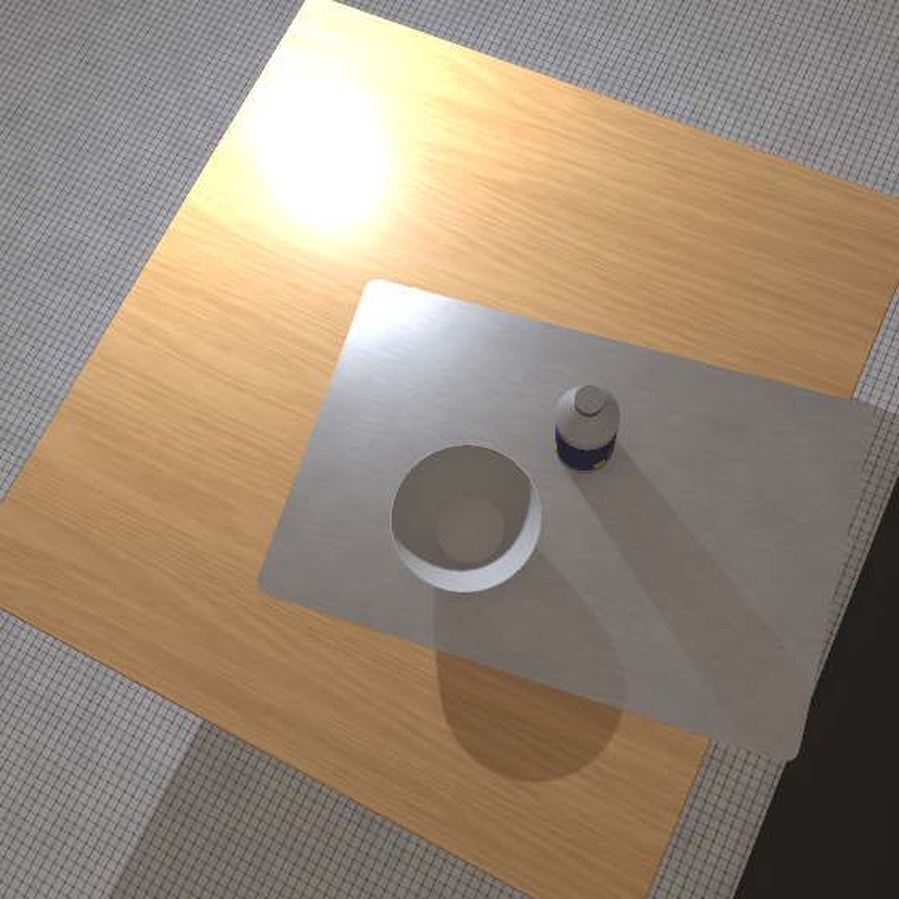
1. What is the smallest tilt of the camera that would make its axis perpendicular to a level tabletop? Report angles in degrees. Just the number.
17
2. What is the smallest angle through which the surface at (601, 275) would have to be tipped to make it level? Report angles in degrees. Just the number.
0
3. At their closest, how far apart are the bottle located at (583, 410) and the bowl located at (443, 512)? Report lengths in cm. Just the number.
5
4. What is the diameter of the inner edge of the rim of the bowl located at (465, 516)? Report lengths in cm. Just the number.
16
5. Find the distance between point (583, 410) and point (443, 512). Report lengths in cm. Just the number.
24
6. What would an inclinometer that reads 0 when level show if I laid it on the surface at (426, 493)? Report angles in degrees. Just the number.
55
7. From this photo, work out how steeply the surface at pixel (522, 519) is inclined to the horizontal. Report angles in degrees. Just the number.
56
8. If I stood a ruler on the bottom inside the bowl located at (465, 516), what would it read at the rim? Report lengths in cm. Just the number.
7
